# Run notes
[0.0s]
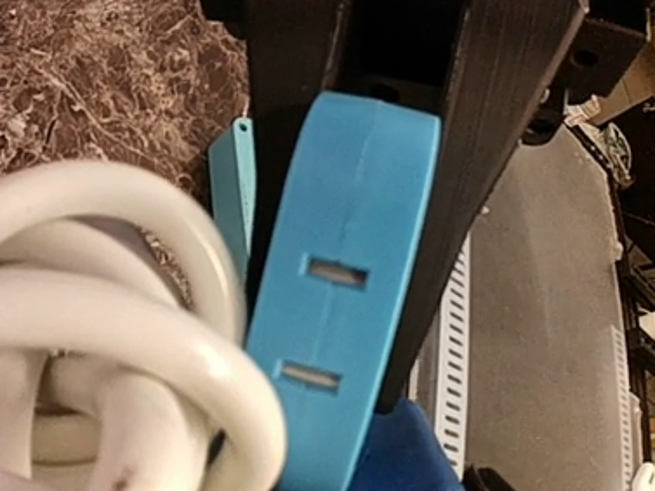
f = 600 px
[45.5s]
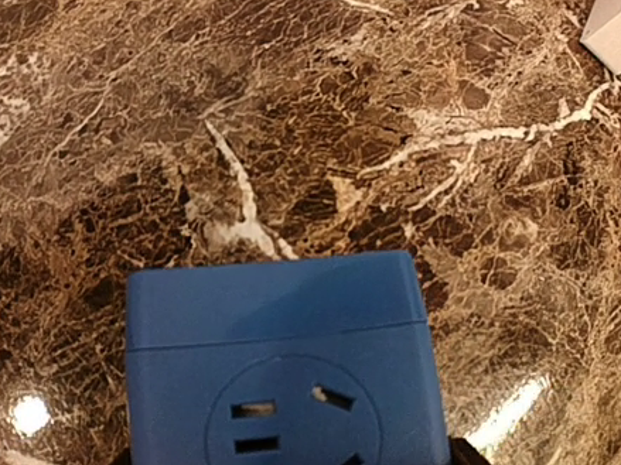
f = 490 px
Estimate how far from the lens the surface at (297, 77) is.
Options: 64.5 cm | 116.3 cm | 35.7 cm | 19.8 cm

19.8 cm

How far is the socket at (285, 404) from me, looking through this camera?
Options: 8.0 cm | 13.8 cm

8.0 cm

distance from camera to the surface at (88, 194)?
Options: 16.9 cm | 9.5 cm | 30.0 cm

16.9 cm

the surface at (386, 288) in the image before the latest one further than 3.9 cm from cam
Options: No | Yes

Yes

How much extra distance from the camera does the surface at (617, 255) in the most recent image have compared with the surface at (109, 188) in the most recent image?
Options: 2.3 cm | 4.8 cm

4.8 cm

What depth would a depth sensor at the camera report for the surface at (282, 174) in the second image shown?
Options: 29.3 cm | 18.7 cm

18.7 cm

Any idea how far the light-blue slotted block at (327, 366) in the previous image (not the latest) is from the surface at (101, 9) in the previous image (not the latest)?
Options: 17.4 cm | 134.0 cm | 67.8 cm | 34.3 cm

34.3 cm

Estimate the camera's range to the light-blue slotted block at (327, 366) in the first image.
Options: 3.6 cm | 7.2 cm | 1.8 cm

7.2 cm

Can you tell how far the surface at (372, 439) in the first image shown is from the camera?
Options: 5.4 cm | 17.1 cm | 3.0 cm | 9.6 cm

9.6 cm

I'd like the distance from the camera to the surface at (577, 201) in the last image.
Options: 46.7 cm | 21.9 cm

21.9 cm

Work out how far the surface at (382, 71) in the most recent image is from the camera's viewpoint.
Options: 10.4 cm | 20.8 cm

20.8 cm

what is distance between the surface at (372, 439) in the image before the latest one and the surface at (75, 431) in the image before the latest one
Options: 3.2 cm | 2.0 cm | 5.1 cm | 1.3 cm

5.1 cm

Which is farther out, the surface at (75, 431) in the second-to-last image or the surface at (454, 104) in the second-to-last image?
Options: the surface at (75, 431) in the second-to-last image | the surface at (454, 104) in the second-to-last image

the surface at (454, 104) in the second-to-last image

